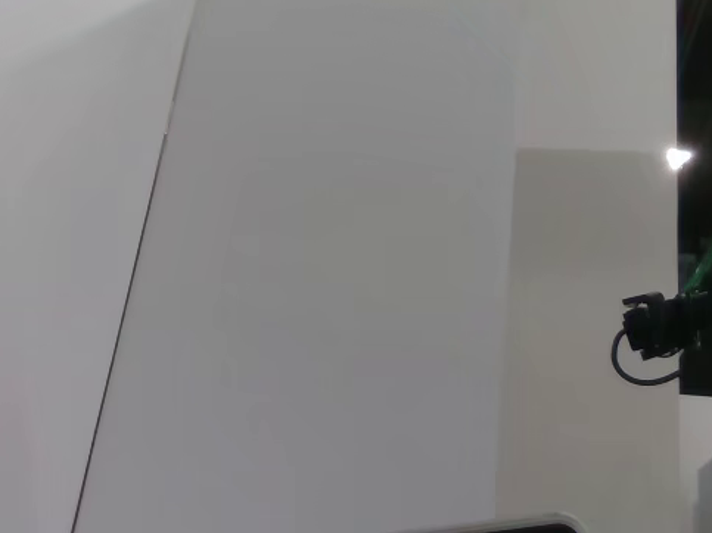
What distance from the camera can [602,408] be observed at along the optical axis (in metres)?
1.752

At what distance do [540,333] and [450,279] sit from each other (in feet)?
3.050

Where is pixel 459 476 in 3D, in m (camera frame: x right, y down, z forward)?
(0.098, 0.200, 0.857)

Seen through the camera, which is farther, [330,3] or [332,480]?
[330,3]

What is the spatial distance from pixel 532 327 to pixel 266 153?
3.215 feet

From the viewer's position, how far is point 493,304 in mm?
930

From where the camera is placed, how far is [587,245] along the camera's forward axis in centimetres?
188.8

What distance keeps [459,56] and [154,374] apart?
505 millimetres

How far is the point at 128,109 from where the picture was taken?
0.906 m

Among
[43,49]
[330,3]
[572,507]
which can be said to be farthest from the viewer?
[572,507]

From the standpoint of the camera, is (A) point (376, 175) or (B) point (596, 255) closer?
(A) point (376, 175)

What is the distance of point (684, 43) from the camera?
13.463 feet

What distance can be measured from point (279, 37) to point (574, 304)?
1.010m

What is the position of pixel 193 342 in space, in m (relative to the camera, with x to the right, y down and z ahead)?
(-0.165, 0.078, 0.914)

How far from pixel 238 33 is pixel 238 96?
8.6cm

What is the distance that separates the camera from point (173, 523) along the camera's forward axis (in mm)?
835

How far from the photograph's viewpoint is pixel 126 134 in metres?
0.906

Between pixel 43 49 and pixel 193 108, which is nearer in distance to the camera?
pixel 43 49

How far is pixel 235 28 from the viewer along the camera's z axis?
105.9 cm

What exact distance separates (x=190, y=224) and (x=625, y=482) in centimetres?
109.5

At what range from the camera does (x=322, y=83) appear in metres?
1.037

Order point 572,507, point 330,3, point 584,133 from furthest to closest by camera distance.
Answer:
point 584,133, point 572,507, point 330,3

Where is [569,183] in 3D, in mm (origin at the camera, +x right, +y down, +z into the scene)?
(461, -180, 1951)
